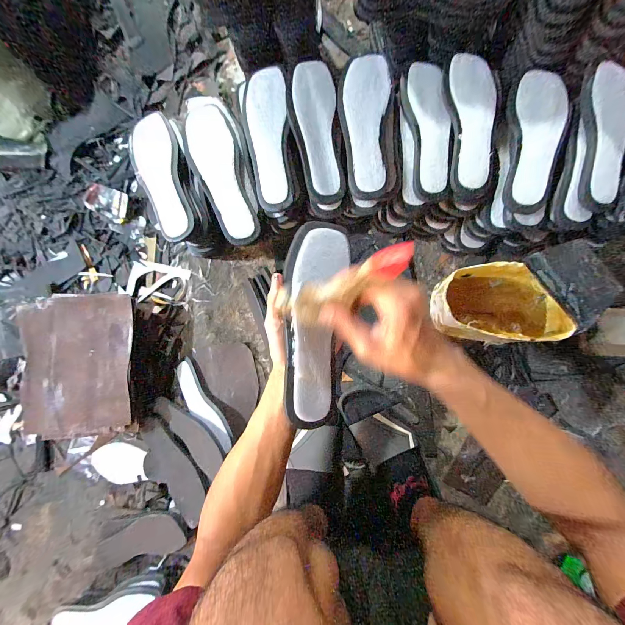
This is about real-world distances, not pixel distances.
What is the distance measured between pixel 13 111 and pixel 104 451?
2.749 ft

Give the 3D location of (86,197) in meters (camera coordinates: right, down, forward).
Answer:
(-0.542, -0.274, 0.657)

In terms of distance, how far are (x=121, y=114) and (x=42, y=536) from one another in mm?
1059

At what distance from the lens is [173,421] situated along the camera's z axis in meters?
0.595

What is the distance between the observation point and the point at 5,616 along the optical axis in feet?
2.069

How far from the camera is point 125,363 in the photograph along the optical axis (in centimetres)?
56.1

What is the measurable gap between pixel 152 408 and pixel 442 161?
738 millimetres

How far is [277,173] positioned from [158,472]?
683mm

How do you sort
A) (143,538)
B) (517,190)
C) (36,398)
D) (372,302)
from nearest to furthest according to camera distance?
(372,302) → (517,190) → (36,398) → (143,538)

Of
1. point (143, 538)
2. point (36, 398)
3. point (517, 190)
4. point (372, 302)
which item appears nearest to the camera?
point (372, 302)

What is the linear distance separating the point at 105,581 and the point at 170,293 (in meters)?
0.679

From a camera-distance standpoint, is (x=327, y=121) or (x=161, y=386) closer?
(x=327, y=121)

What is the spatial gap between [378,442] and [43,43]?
3.720ft

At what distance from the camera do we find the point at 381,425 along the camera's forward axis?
50.2cm

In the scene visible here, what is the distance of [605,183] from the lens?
1.378 feet

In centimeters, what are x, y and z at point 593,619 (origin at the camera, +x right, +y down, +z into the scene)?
(14.6, 16.0, 14.3)

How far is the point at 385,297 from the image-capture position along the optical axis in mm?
245

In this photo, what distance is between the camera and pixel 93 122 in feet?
2.328

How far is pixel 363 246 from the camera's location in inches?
23.14

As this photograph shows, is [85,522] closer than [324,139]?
No

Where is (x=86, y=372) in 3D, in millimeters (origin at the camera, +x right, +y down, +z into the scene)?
(-459, 122, 559)

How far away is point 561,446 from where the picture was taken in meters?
0.263
